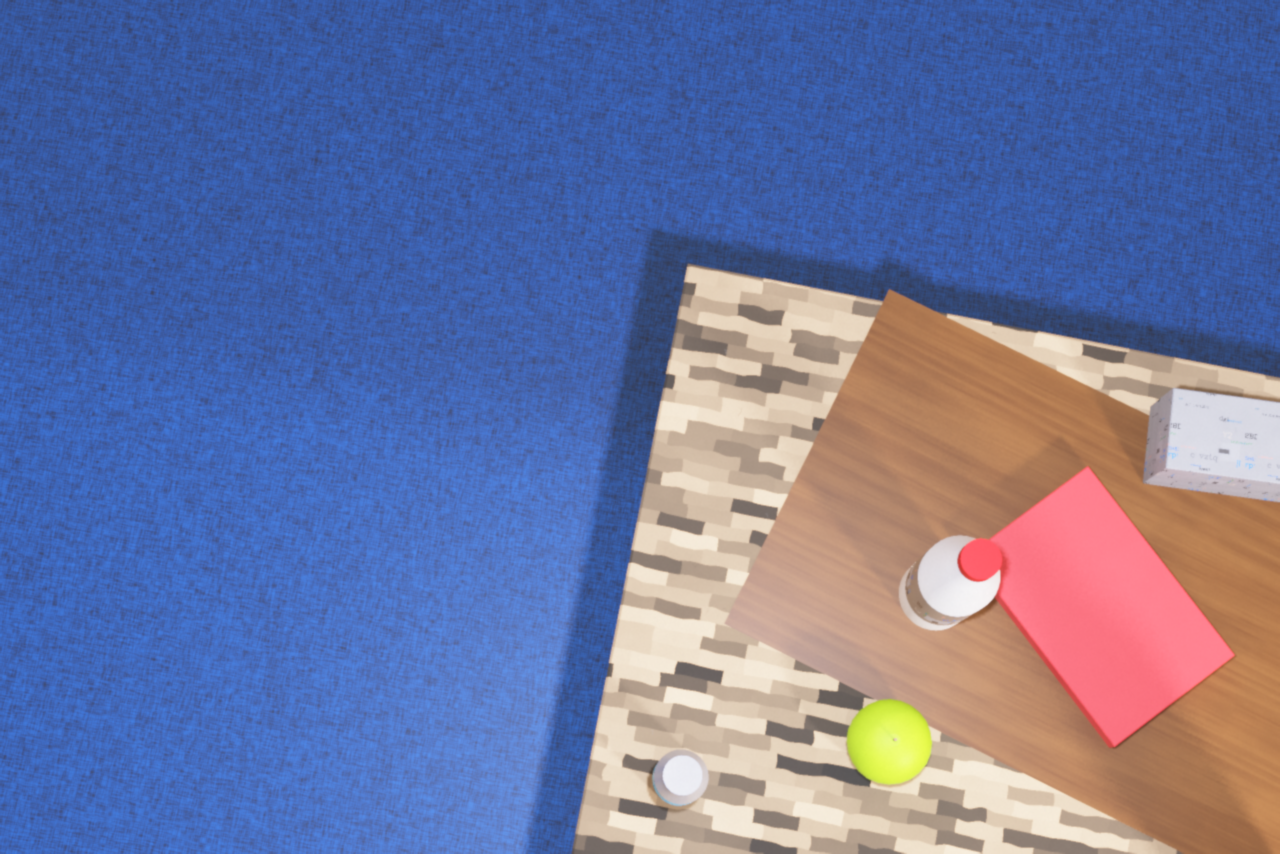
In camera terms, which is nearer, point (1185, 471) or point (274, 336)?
point (1185, 471)

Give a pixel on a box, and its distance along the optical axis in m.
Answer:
(1103, 608), 1.808 m

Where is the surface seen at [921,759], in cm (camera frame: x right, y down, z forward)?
(22.3, 26.4, 175.4)

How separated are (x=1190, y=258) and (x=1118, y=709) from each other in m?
0.907

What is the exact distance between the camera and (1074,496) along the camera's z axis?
182.5cm

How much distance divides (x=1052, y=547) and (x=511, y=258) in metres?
0.923

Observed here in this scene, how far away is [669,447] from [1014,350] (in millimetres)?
304

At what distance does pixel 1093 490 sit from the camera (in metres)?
1.826

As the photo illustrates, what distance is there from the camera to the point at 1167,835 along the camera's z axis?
1.796 meters

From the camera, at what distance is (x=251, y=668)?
2.453 m

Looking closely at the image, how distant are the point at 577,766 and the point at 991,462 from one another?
77.2cm

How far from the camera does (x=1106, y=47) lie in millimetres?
2601

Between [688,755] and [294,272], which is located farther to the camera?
[294,272]

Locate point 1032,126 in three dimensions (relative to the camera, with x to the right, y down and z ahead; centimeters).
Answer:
(45.9, -35.1, 258.2)

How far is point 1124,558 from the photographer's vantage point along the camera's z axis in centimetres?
181.6

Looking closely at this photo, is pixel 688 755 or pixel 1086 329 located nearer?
pixel 688 755

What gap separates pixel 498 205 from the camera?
2.555 meters

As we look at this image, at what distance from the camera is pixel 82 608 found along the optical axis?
246.2 cm
